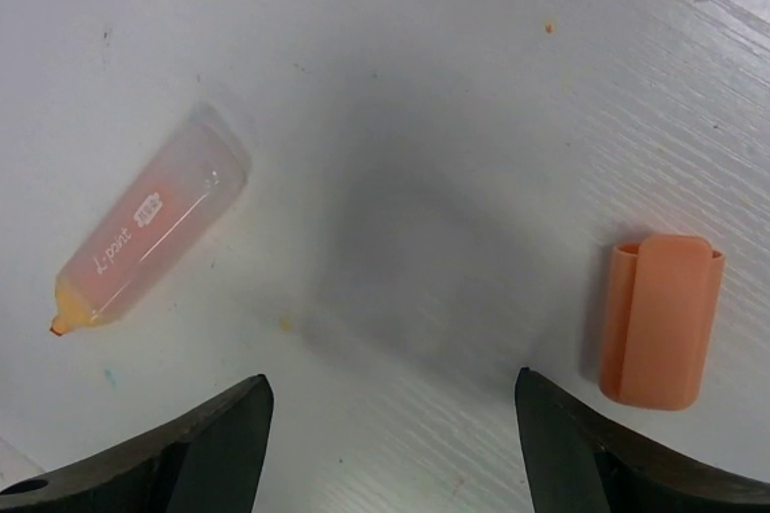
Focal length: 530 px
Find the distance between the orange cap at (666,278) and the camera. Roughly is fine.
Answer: That's 12 cm.
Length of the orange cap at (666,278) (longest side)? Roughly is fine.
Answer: 4 cm, roughly.
